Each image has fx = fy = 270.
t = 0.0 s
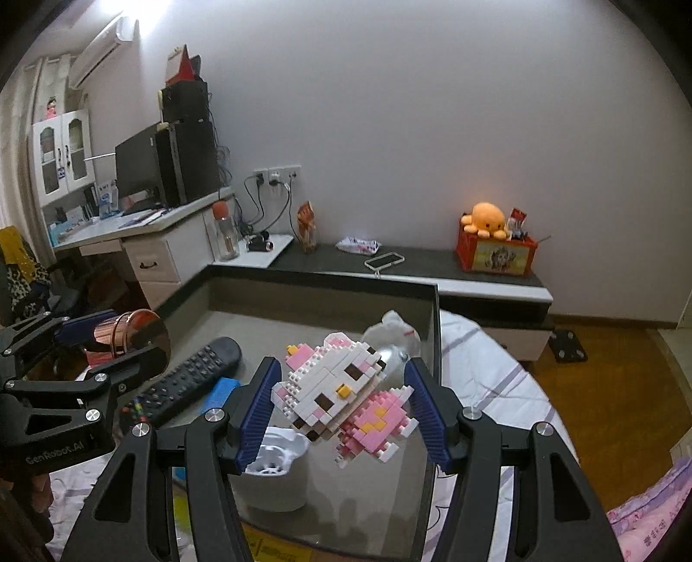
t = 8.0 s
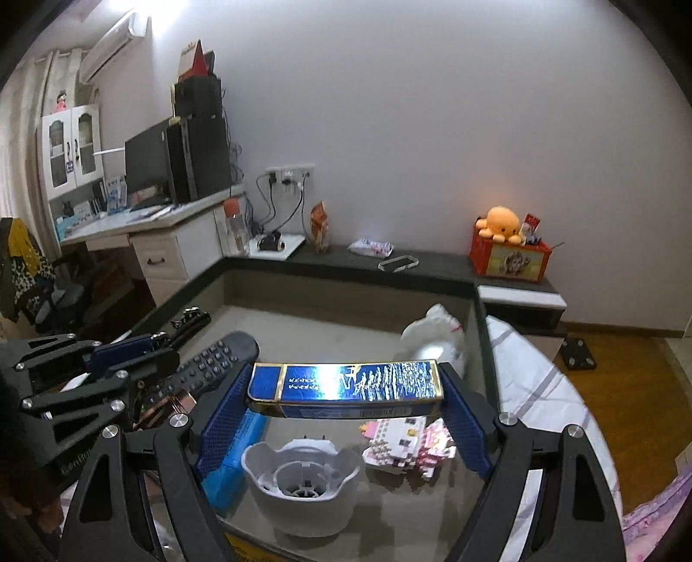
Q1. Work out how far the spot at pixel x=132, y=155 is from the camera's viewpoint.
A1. about 1.018 m

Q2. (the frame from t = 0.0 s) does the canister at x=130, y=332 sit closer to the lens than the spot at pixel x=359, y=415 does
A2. no

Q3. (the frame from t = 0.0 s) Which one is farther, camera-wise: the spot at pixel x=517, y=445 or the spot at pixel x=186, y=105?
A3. the spot at pixel x=186, y=105

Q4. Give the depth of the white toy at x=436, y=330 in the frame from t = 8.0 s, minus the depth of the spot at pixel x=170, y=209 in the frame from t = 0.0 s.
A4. -0.695 m

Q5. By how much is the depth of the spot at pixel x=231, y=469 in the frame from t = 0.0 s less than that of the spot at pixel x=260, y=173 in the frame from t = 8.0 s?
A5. 1.073 m

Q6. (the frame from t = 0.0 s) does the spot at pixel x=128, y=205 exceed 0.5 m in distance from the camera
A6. yes

